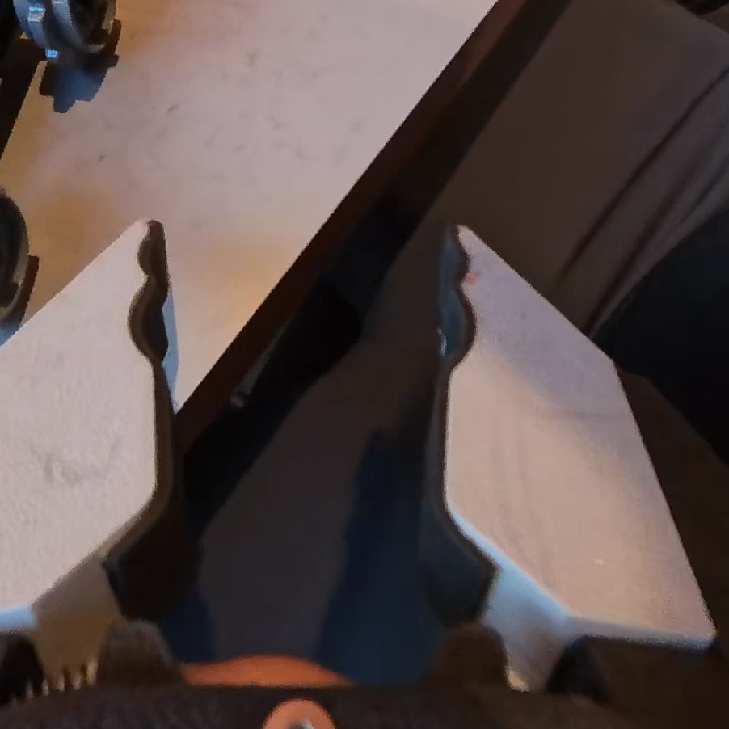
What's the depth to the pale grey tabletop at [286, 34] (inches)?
7.3

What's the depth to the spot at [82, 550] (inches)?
2.7

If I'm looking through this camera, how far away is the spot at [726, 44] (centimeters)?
31.1

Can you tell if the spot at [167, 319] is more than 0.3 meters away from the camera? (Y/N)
N

